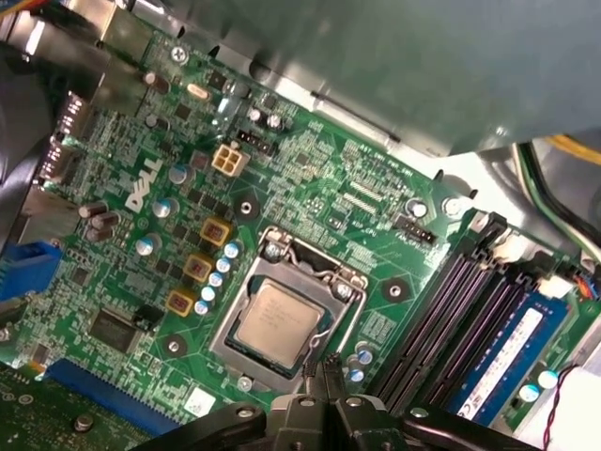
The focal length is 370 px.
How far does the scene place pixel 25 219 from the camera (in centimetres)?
14.0

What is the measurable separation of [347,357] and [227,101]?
12.6 cm

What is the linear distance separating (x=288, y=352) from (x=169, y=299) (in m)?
0.058

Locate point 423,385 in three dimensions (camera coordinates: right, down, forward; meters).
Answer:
(0.055, 0.069, 0.165)

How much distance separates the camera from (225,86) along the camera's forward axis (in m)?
0.159

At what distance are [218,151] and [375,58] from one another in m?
0.081

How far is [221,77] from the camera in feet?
0.519

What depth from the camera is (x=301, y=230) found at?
0.164 metres

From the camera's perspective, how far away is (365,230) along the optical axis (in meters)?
0.162

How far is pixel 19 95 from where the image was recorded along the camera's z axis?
10.1 cm

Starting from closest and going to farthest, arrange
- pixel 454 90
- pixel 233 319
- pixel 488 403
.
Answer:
pixel 454 90
pixel 488 403
pixel 233 319

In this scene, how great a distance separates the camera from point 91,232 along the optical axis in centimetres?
15.9

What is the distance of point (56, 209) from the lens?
15.5 cm

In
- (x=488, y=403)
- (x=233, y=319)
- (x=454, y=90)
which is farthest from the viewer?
(x=233, y=319)

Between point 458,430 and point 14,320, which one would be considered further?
point 14,320

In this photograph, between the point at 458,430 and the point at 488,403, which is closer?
the point at 458,430

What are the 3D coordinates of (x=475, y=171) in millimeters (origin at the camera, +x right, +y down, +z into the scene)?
(78, -26, 164)

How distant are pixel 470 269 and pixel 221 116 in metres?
0.125

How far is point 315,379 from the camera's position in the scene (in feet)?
0.425

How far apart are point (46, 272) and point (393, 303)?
16.0 centimetres

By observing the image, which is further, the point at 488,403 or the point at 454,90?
the point at 488,403

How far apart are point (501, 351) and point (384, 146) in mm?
97

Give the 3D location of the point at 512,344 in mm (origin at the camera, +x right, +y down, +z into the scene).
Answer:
(83, 44, 144)
